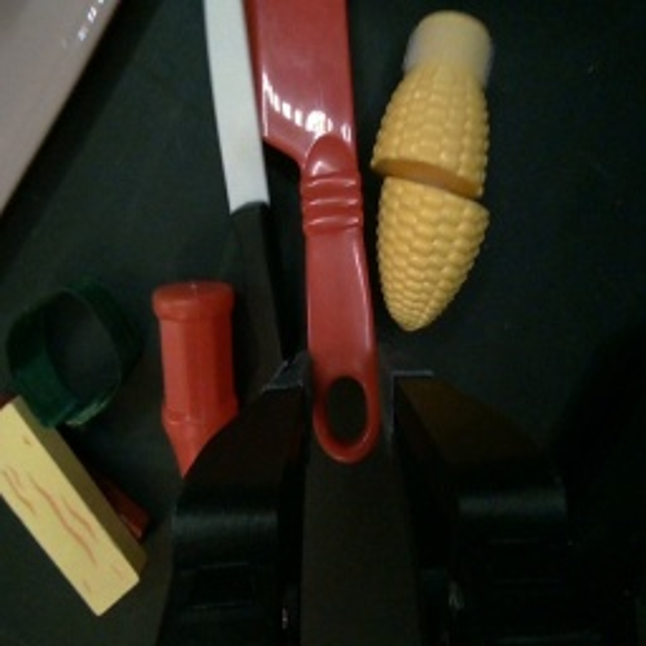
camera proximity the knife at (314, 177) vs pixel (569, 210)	the knife at (314, 177)
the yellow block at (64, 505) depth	163 mm
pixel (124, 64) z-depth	158 mm
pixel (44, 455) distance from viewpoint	159 mm
